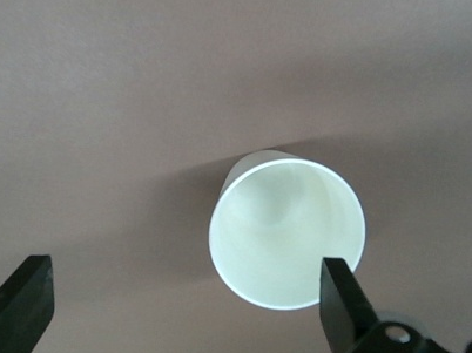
What forward distance along the gripper's axis separates the fingertips from the white cup seen at (288, 211), in millimeters? Return JSON.
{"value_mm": 141}

Tell me if the tool tip is pointed at the white cup seen at (288, 211) with no more than 50 mm of miss. Return JSON.
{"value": false}

